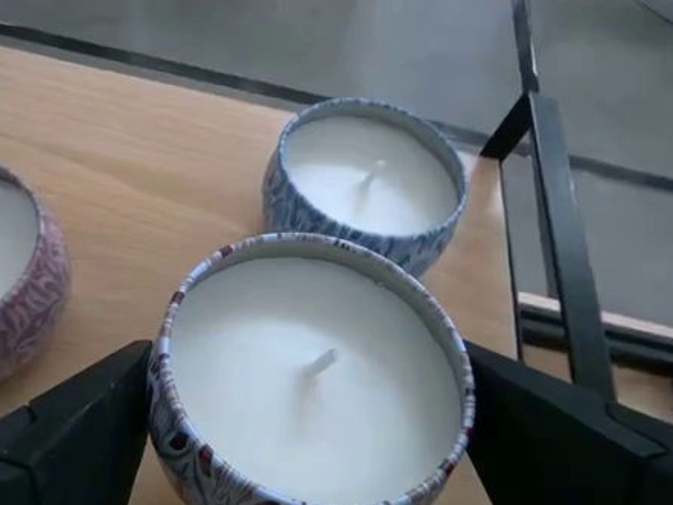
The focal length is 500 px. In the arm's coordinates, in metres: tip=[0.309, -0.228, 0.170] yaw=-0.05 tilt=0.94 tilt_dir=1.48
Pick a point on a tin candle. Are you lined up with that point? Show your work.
Tin candle: pixel (309, 399)
Where the gripper would land, going straight down: (310, 359)
Gap right in the picture ≈ -0.002 m
Gap up in the picture ≈ -0.014 m
Picture right, in the arm's axes = (cos(yaw), sin(yaw)) = (cos(-0.05), sin(-0.05)) = (0.999, -0.050)
Picture up, in the arm's axes = (-sin(yaw), cos(yaw)) = (0.050, 0.999)
Move = gap right · picture right + gap up · picture up = -0.002 · (0.999, -0.050) + (-0.014) · (0.050, 0.999) = (-0.003, -0.014) m
New position = tip + move = (0.309, -0.228) + (-0.003, -0.014) = (0.306, -0.242) m
Length of the move = √((-0.003)² + (-0.014)²) = 0.014 m
Lined up (within 0.02 m)? 0.014 < 0.02, so yes
